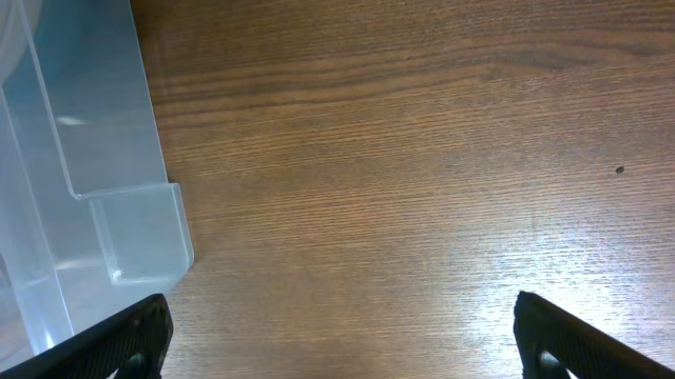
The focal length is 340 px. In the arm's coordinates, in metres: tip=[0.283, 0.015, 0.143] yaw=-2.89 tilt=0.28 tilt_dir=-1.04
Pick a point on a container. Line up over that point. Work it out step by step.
Container: pixel (97, 245)
Where the gripper would land: (352, 204)
Gap right in the picture ≈ -0.203 m
Gap up in the picture ≈ -0.039 m
Picture right, in the arm's axes = (cos(yaw), sin(yaw)) = (cos(-2.89), sin(-2.89)) = (-0.969, -0.249)
Picture up, in the arm's axes = (-sin(yaw), cos(yaw)) = (0.249, -0.969)
Move = gap right × picture right + gap up × picture up = -0.203 × (-0.969, -0.249) + (-0.039) × (0.249, -0.969) = (0.187, 0.088) m
New position = tip + move = (0.283, 0.015) + (0.187, 0.088) = (0.470, 0.103) m
Distance to move = √(0.187² + 0.088²) = 0.207 m
Lined up to begin with (within 0.02 m)? 0.207 ≥ 0.02, so no
